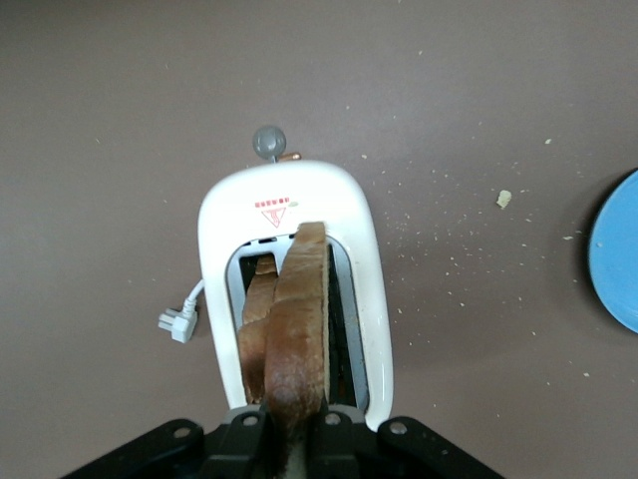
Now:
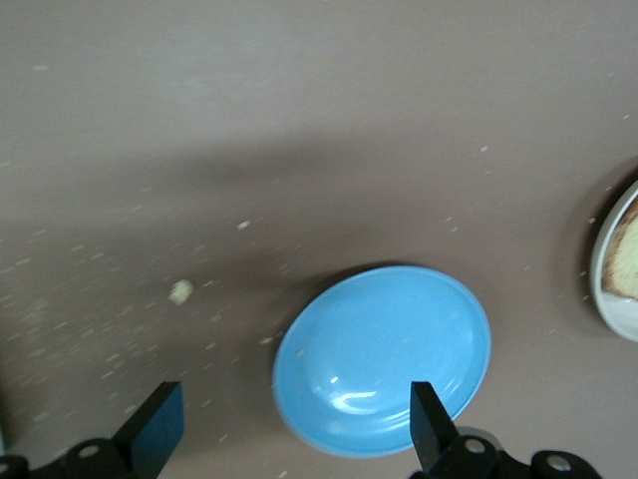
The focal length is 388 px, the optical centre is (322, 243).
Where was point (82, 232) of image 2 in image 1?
[437, 159]
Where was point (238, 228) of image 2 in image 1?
[545, 143]
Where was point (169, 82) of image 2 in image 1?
[495, 48]
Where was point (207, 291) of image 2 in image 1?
[521, 198]
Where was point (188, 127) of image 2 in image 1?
[508, 75]
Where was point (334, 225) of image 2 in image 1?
[617, 133]
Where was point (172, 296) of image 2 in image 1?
[497, 203]
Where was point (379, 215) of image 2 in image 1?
out of view
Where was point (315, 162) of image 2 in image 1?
[599, 86]
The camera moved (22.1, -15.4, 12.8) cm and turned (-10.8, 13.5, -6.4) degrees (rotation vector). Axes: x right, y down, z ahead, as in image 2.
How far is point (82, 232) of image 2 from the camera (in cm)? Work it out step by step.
In image 1: (437, 159)
Lens distortion: small
Without the rotation = (437, 159) rotated by (10.8, -13.5, 6.4) degrees = (359, 93)
Shift in x = 359 − 82 = 277 px
Pixels from centre = 359 − 322 = 37 px
Depth = (focal length × move right − pixels from centre × move ahead) / shift = (388 × 22.1 − 37 × 12.8) / 277 = (8574.8 − 473.6) / 277 = 8101.2 / 277 = 29.2 cm
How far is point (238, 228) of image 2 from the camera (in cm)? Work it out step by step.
In image 1: (545, 143)
Lens distortion: small
Without the rotation = (545, 143) rotated by (10.8, -13.5, 6.4) degrees = (458, 95)
Shift in x = 458 − 238 = 220 px
Pixels from centre = 458 − 322 = 136 px
Depth = (focal length × move right − pixels from centre × move ahead) / shift = (388 × 22.1 − 136 × 12.8) / 220 = (8574.8 − 1740.8) / 220 = 6834 / 220 = 31.1 cm
